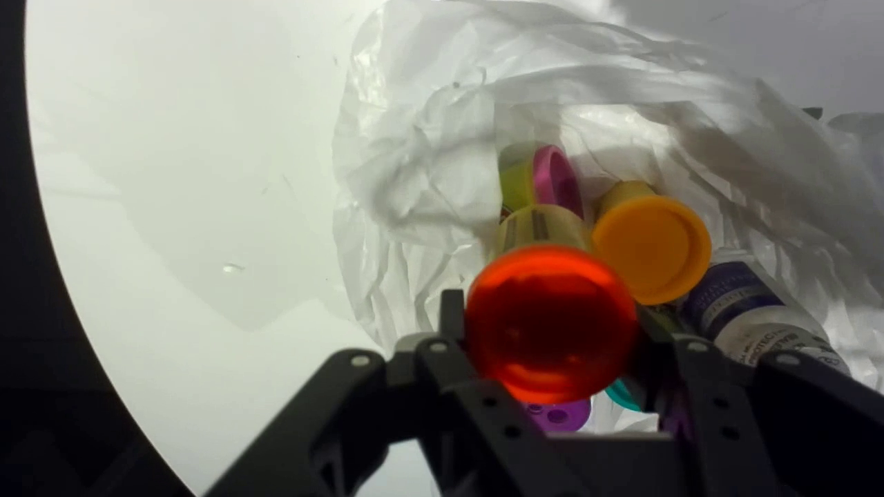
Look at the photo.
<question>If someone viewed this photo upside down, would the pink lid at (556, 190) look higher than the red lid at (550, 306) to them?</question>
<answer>No</answer>
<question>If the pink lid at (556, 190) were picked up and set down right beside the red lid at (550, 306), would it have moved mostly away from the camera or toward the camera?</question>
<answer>Toward the camera</answer>
